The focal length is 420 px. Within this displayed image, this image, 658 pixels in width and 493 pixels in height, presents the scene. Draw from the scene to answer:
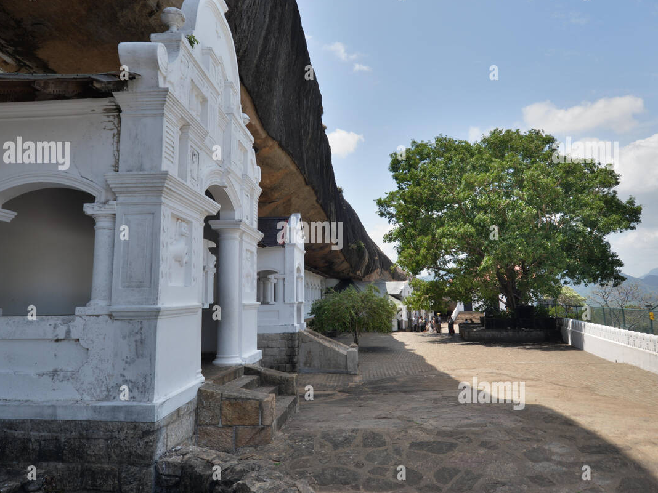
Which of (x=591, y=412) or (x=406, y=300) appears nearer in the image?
(x=591, y=412)

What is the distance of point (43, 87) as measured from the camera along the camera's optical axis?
158 inches

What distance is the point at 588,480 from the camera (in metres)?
4.05

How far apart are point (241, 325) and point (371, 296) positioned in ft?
30.8

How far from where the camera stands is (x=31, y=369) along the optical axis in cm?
404

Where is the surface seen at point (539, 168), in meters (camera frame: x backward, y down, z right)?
(-17.63, -3.12, 8.49)

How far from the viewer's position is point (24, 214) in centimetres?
588

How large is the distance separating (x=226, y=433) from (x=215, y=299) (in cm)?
530

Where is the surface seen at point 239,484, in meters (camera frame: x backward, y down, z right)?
(-3.50, 2.04, -0.77)

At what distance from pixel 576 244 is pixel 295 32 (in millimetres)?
14412

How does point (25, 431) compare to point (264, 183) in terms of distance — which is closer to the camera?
point (25, 431)

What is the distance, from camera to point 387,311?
15.9 meters

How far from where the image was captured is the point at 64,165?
4.33 m

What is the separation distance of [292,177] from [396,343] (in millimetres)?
10527

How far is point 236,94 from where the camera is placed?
694 cm

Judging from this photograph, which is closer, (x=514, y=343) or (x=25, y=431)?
(x=25, y=431)

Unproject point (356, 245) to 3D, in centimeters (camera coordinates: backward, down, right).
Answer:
(-2727, -2, 174)

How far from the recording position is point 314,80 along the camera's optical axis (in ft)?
48.0

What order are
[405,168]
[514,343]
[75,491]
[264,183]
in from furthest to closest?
[405,168], [514,343], [264,183], [75,491]

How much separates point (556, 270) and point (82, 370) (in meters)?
17.8

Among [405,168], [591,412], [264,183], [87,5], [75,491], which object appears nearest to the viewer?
[75,491]

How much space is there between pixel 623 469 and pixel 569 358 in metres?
9.96

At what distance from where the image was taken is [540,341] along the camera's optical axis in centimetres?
1821
